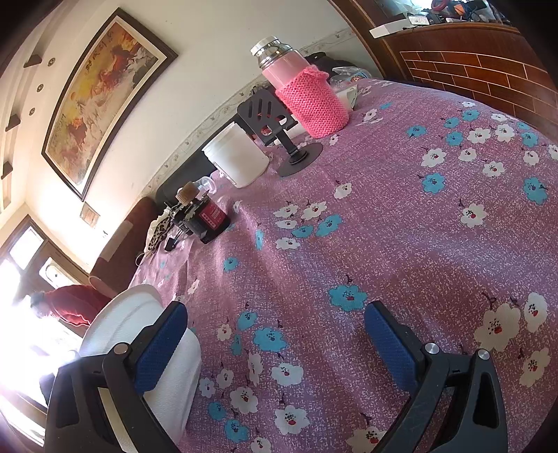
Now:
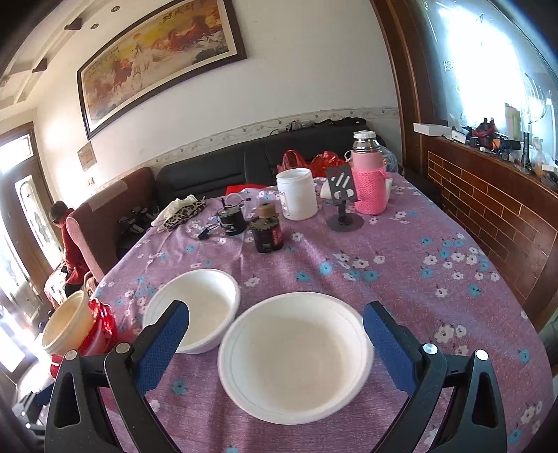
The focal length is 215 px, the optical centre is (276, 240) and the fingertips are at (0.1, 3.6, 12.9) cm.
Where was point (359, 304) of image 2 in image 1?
[295, 293]
